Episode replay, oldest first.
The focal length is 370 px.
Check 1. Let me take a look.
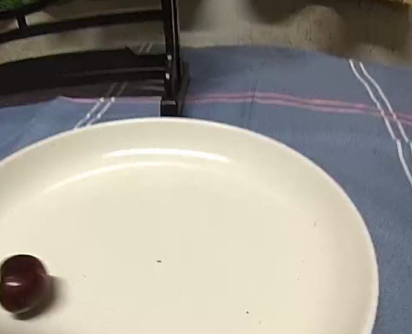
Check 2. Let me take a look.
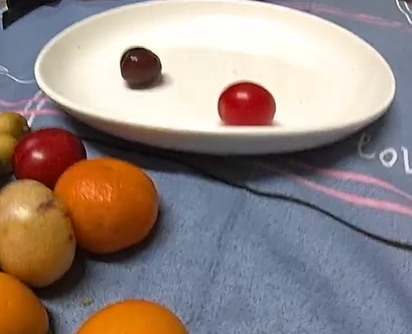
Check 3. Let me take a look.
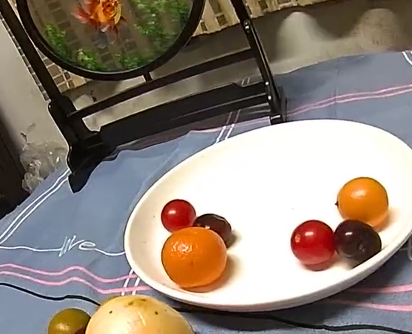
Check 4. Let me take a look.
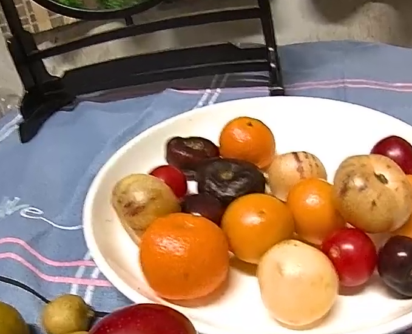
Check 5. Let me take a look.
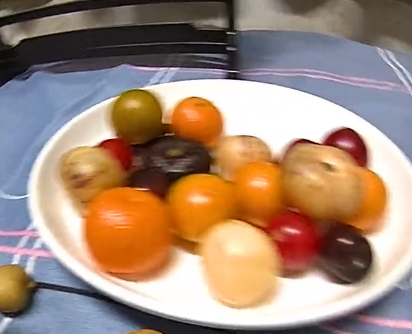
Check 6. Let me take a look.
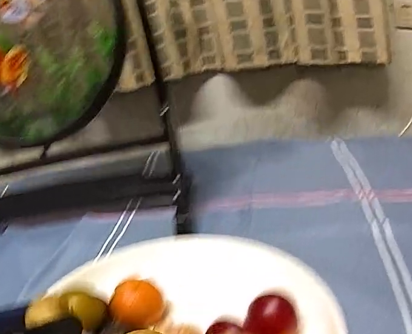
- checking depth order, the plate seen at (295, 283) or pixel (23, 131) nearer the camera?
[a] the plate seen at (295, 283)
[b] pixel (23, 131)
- [a] the plate seen at (295, 283)
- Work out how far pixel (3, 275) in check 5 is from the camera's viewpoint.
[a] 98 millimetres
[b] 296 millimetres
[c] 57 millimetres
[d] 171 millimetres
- [d] 171 millimetres
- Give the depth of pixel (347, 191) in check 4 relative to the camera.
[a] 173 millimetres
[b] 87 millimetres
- [a] 173 millimetres
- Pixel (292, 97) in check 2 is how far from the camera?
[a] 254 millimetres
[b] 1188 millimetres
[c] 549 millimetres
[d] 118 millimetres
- [a] 254 millimetres
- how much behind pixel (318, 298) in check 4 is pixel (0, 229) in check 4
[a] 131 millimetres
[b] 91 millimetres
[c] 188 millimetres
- [a] 131 millimetres
